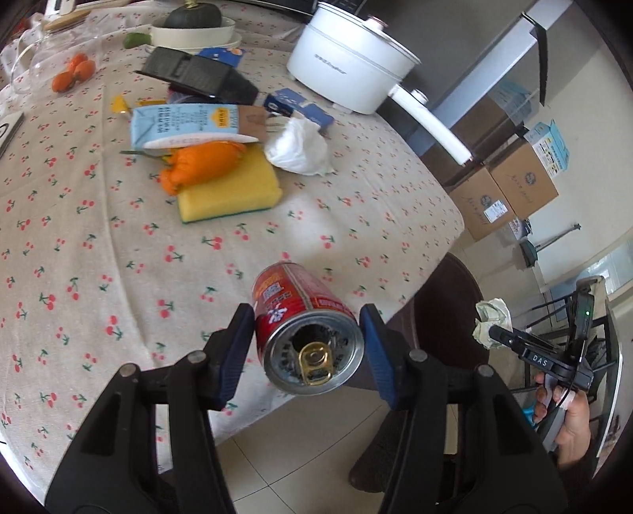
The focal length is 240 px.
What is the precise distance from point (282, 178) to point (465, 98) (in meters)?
0.53

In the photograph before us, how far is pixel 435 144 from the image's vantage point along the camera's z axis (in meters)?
0.53

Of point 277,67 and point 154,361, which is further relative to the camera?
point 277,67

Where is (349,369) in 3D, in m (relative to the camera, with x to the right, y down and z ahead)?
(0.020, 0.054, 0.099)

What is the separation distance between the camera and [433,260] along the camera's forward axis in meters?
0.29

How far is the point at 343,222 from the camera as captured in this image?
0.815 feet

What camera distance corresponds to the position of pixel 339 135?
1.135 ft

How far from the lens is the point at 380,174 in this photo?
342 mm

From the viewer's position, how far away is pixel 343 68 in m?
0.33

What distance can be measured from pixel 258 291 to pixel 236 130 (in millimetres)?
135

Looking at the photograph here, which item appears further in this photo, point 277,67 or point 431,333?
point 431,333

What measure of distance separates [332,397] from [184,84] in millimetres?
592

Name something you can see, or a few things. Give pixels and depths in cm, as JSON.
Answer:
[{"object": "red drink can", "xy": [312, 356], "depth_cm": 9.7}, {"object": "cherry-print tablecloth", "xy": [118, 257], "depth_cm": 14.5}, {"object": "white pot", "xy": [351, 75], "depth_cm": 33.4}, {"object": "blue milk carton", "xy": [185, 126], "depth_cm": 15.8}, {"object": "yellow sponge", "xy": [227, 189], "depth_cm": 18.3}, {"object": "white tissue wad", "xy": [299, 148], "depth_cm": 20.8}]

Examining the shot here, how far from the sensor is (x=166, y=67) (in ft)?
0.48

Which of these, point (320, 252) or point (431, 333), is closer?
point (320, 252)

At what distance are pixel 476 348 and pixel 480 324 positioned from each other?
7.08 inches

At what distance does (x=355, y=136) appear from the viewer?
37.2 cm

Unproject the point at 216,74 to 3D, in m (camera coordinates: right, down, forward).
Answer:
(-0.073, -0.143, 0.152)
